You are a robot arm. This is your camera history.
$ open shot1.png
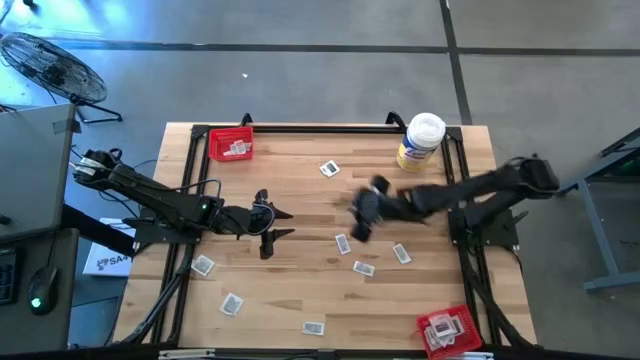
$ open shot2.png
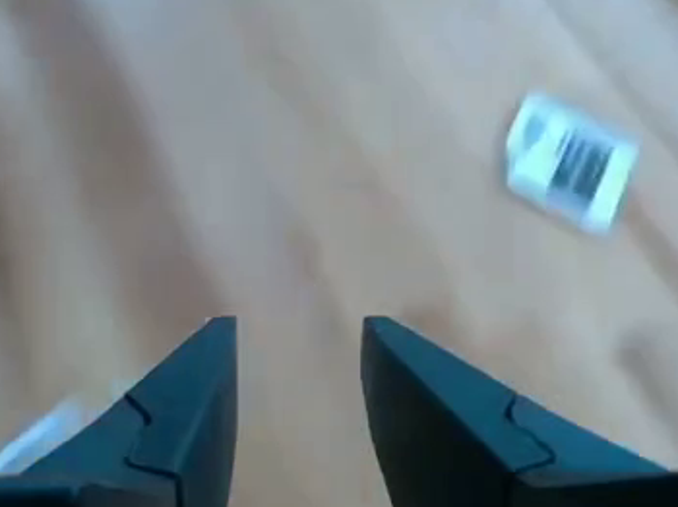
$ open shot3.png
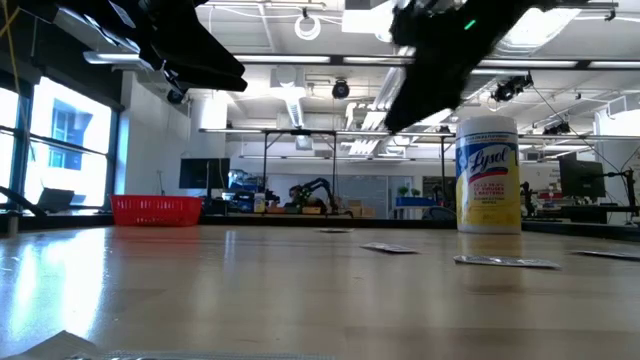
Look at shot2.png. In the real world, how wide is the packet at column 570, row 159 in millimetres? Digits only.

58

